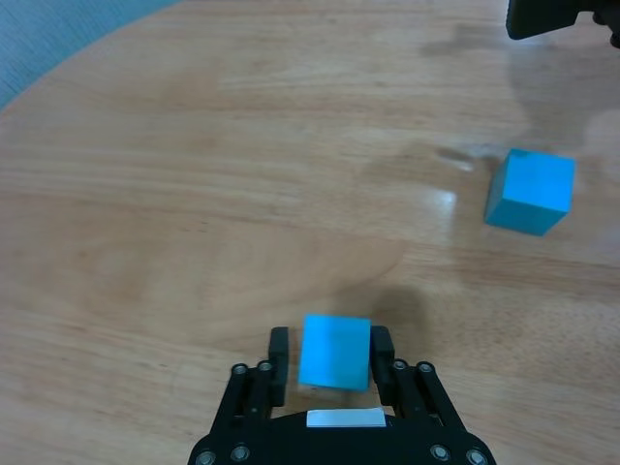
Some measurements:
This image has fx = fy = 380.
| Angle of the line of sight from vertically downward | 24° |
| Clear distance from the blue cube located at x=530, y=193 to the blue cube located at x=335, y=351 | 8.8 cm |
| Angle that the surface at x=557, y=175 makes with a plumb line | 89° |
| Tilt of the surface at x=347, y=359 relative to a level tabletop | 1° |
